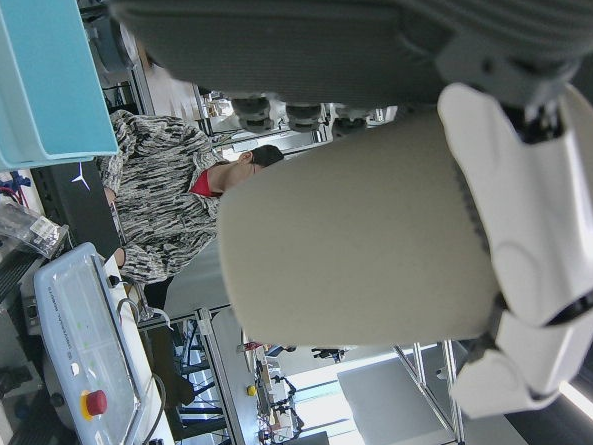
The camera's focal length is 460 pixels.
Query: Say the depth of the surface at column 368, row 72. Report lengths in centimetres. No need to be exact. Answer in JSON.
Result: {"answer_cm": 9}
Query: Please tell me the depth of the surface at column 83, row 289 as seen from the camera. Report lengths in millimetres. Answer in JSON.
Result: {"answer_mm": 652}
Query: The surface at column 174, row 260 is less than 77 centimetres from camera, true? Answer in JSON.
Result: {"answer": false}
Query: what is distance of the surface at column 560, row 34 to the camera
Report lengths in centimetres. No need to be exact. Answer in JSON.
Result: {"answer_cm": 6}
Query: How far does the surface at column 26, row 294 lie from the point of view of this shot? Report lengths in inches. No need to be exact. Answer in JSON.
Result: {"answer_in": 21}
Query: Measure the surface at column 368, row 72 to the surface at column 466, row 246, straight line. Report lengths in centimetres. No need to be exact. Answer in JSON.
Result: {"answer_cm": 4}
